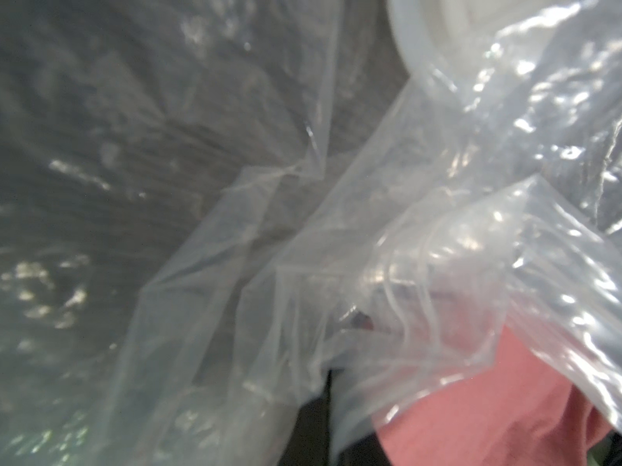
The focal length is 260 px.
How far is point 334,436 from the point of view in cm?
6.2

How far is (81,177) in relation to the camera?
0.170 ft

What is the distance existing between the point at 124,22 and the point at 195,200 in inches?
1.27

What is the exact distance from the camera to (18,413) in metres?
0.06

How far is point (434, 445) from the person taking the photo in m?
0.13

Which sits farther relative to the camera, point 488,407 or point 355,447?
point 488,407

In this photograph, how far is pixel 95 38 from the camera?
4.6 centimetres

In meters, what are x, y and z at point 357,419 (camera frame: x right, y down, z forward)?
(0.012, 0.044, 0.066)

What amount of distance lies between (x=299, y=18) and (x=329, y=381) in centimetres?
8.8

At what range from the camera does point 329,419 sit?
6.6 centimetres

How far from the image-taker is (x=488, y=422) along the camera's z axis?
0.480ft

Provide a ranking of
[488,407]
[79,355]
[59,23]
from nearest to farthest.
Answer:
1. [59,23]
2. [79,355]
3. [488,407]

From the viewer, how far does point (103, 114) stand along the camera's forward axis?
0.05 metres

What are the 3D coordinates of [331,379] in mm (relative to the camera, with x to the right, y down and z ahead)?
(6, 41, 78)

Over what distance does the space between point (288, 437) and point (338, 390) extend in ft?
0.07

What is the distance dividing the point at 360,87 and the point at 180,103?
0.136ft
